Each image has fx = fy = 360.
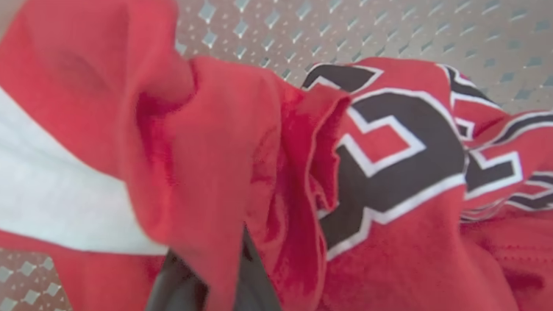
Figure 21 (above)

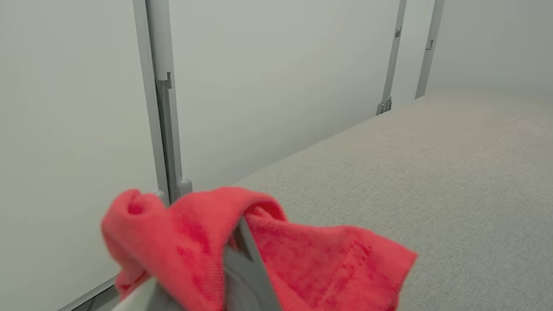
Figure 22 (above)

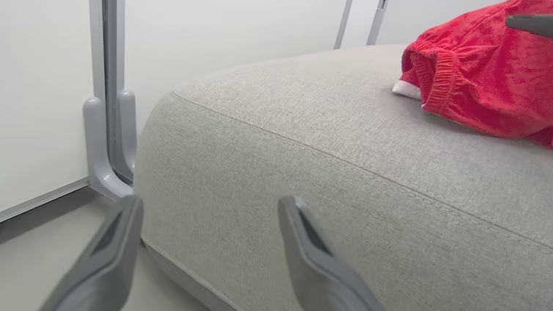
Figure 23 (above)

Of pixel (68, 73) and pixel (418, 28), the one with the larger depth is pixel (418, 28).
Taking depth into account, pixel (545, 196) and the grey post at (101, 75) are 647 mm apart.
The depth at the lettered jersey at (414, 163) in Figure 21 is 112 mm.
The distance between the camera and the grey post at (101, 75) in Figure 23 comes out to 631 mm.
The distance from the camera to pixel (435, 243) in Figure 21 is 104 mm.
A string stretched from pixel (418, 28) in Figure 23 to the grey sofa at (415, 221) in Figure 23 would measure 1251 mm.
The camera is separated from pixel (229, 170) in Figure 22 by 978 mm.
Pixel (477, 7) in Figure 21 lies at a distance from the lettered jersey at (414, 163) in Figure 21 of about 91 mm.
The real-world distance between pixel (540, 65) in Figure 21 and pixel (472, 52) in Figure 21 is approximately 28 mm.
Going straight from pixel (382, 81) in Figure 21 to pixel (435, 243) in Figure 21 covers 60 mm.
